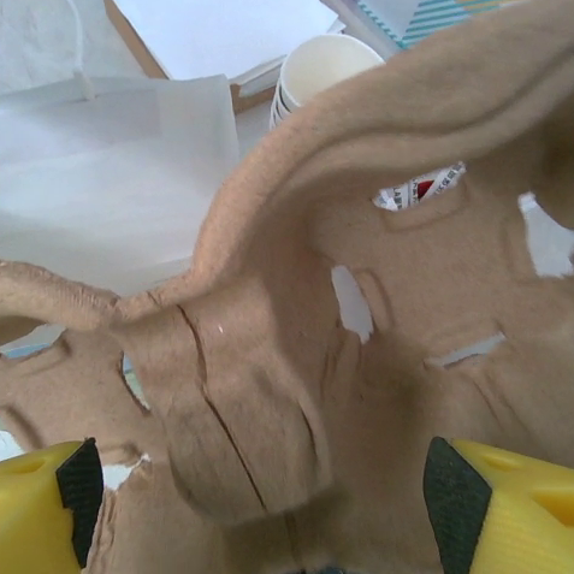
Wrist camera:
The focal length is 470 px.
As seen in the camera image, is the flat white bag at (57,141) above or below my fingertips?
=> above
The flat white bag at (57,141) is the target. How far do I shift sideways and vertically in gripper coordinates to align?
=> 4.2 inches left, then 1.3 inches up
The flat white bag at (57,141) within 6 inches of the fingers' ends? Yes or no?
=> no
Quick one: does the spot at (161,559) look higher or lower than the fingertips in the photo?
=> lower
